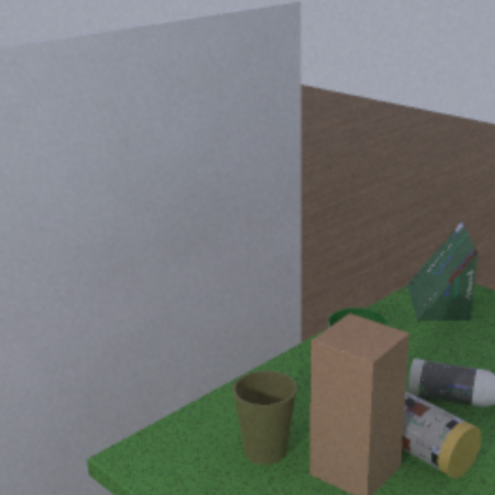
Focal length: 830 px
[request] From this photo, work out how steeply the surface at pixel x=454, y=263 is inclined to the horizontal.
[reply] 55 deg.
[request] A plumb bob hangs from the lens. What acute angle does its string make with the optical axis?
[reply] 66 deg.
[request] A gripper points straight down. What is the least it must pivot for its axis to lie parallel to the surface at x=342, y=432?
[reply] 0 deg.
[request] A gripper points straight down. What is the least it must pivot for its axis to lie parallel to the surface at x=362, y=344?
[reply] 90 deg.
